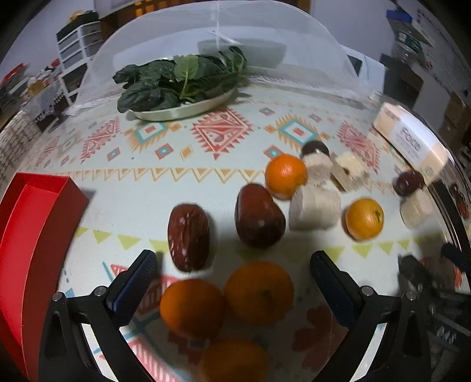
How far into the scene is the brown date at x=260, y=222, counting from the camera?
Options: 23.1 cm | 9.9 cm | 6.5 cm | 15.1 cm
9.9 cm

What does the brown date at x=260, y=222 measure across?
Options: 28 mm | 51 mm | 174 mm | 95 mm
28 mm

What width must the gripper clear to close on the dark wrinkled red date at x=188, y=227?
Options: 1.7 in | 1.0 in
1.0 in

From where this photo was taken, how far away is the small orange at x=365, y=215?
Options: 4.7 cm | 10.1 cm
10.1 cm

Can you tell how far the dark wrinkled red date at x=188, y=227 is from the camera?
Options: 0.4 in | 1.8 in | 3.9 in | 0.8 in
3.9 in

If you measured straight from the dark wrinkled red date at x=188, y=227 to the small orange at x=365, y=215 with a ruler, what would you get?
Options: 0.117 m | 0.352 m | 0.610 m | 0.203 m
0.117 m

